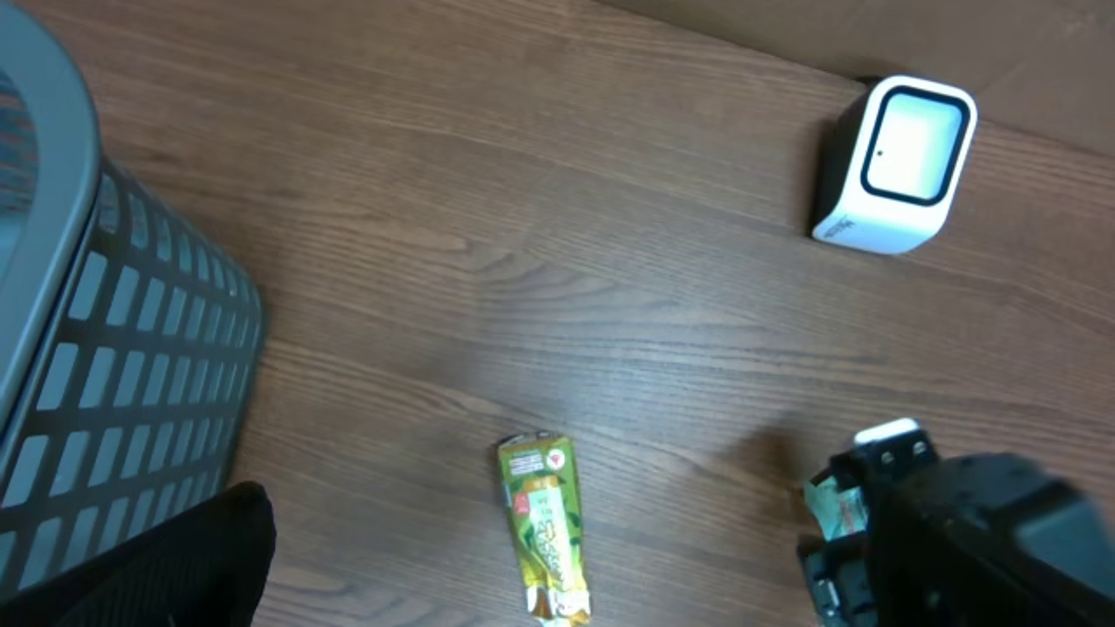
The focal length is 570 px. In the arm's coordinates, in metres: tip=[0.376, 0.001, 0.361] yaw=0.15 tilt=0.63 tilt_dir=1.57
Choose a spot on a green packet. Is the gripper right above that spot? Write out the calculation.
Green packet: at (535, 453)
Where the gripper would land: (509, 433)
Offset right in the picture ≈ 0.019 m
Offset up in the picture ≈ -0.013 m
Picture right, in the arm's axes = (cos(yaw), sin(yaw)) = (cos(0.15), sin(0.15)) = (0.989, 0.149)
Picture up, in the arm's axes = (-sin(yaw), cos(yaw)) = (-0.149, 0.989)
Move = offset right × picture right + offset up × picture up = 0.019 × (0.989, 0.149) + (-0.013) × (-0.149, 0.989) = (0.021, -0.010) m
Goal = tip + move = (0.376, 0.001) + (0.021, -0.010) = (0.397, -0.009) m
Distance to move = √(0.021² + (-0.010)²) = 0.023 m
Lined up (within 0.02 m)? 0.023 ≥ 0.02, so no
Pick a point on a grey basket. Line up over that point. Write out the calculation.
Grey basket: at (129, 303)
Where the gripper would land: (509, 433)
Offset right in the picture ≈ -0.174 m
Offset up in the picture ≈ 0.063 m
Picture right, in the arm's axes = (cos(yaw), sin(yaw)) = (cos(0.15), sin(0.15)) = (0.989, 0.149)
Picture up, in the arm's axes = (-sin(yaw), cos(yaw)) = (-0.149, 0.989)
Move = offset right × picture right + offset up × picture up = -0.174 × (0.989, 0.149) + 0.063 × (-0.149, 0.989) = (-0.181, 0.036) m
Goal = tip + move = (0.376, 0.001) + (-0.181, 0.036) = (0.195, 0.037) m
Distance to move = √((-0.181)² + 0.036²) = 0.185 m
Lined up already (within 0.02 m)? 0.185 ≥ 0.02, so no
